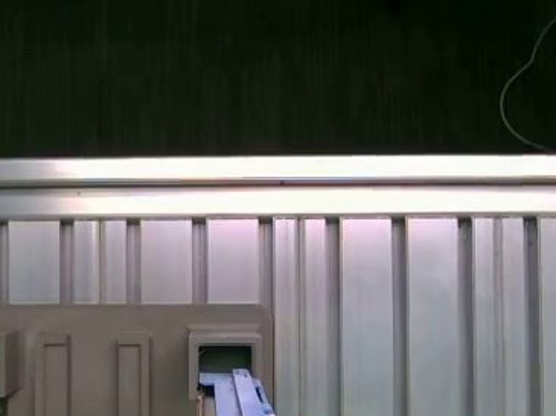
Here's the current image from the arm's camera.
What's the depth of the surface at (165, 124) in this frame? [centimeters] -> 114.9
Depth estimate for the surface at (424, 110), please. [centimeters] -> 121.8
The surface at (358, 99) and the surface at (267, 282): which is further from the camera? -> surface at (358, 99)
